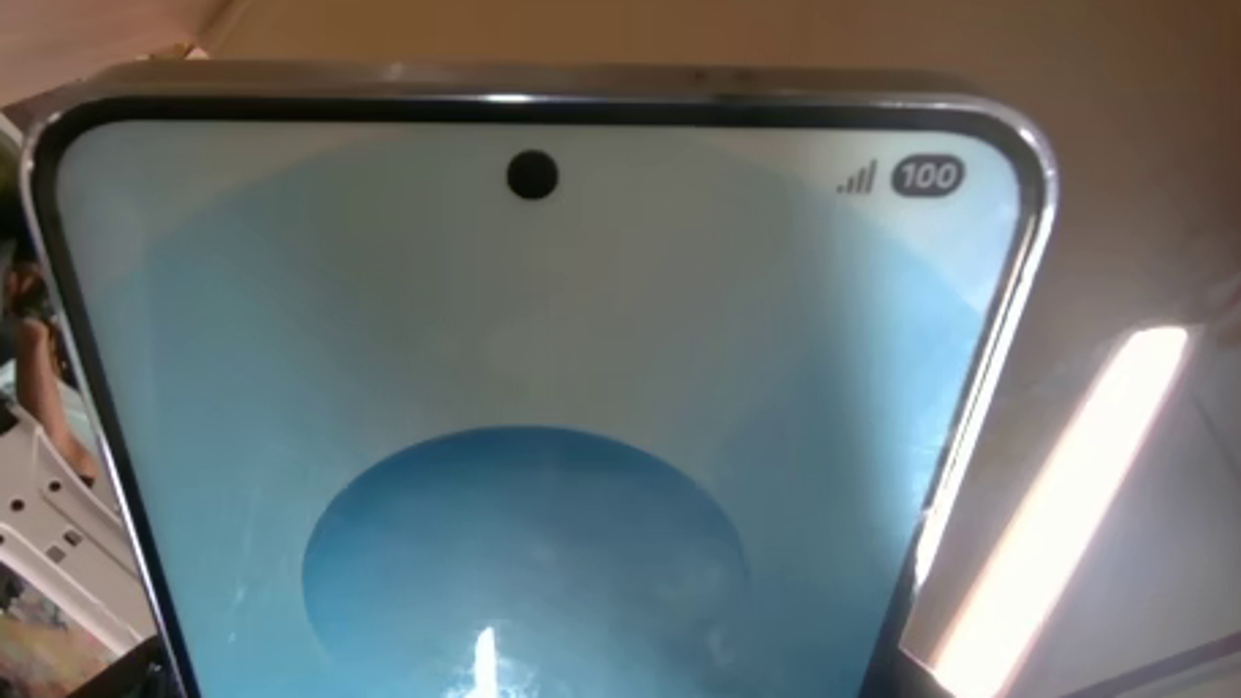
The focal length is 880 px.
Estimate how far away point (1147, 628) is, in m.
2.079
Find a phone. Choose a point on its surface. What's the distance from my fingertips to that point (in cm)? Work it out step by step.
Where the fingertips would meet: at (513, 684), depth ~ 9.5 cm
Phone: at (536, 332), depth ~ 6.6 cm
Ahead = object depth - fingertip depth = 6.6 - 9.5 = -2.9 cm
Right of the fingertips ~ 0.2 cm
Down from the fingertips ~ -3.7 cm
Total distance = sqrt(ahead**2 + right**2 + down**2) = sqrt((-2.9)**2 + 0.2**2 + (-3.7)**2) = 4.7 cm
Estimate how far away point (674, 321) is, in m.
0.065
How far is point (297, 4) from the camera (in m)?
0.827
